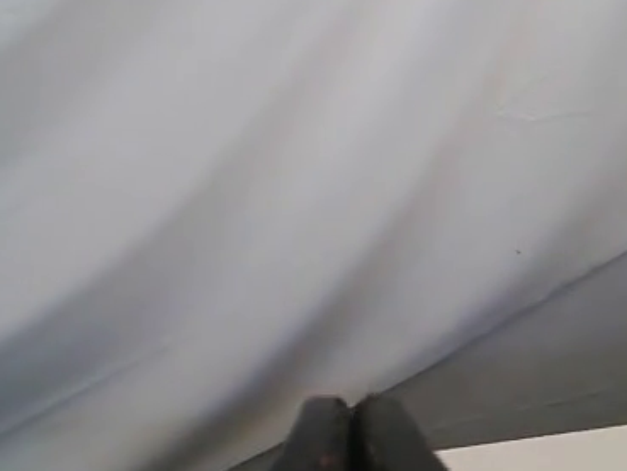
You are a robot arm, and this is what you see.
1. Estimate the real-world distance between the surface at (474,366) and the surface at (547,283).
around 13.7 centimeters
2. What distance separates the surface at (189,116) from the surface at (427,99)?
around 25.4 centimeters
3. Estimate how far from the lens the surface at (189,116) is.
around 90.0 centimeters
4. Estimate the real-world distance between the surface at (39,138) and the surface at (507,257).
around 53.1 centimeters
